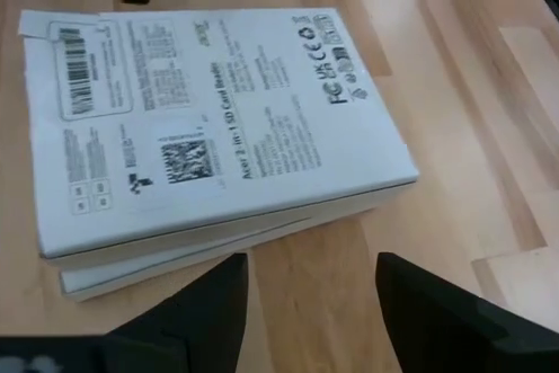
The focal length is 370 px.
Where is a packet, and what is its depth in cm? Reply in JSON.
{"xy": [212, 134], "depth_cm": 11.4}
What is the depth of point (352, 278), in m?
0.140
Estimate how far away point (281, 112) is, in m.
0.123
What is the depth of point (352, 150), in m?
0.123
